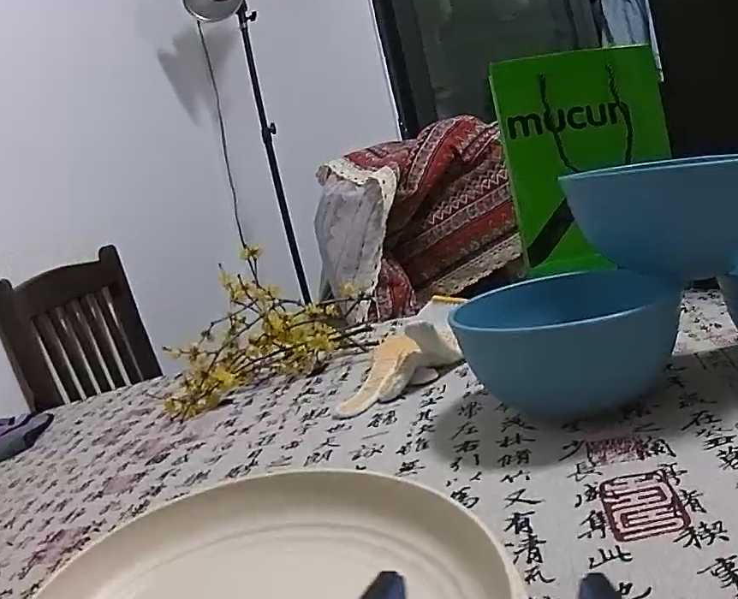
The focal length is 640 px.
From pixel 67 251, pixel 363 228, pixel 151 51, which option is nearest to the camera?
pixel 363 228

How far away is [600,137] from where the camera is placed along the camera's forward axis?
0.62 m

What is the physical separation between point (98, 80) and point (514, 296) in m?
1.47

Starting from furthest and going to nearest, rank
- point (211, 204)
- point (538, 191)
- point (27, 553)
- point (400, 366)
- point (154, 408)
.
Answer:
point (211, 204)
point (154, 408)
point (538, 191)
point (400, 366)
point (27, 553)

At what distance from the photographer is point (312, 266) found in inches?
79.57

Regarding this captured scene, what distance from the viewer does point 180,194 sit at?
6.097 ft

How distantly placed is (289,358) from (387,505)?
0.43m

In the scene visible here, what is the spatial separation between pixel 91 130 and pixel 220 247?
66.0cm

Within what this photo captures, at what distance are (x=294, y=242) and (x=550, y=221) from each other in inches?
55.51

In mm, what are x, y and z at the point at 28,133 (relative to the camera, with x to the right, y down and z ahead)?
(-755, -396, 1231)

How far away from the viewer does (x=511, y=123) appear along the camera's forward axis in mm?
633

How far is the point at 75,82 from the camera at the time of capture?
1420 mm

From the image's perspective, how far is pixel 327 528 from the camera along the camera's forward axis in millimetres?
268

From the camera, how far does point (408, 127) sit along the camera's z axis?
211.0 centimetres

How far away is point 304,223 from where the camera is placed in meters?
2.01

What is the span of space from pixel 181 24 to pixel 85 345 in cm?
124.8

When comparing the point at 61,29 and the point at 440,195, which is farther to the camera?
the point at 61,29

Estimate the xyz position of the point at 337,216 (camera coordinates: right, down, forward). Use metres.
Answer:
(-0.064, -0.165, 1.254)

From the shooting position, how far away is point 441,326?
0.64 m

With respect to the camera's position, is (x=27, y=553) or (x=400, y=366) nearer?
(x=27, y=553)

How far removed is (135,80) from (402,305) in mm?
1134

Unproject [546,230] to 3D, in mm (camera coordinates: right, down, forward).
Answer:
(183, -76, 651)

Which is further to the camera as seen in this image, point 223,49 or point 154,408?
point 223,49
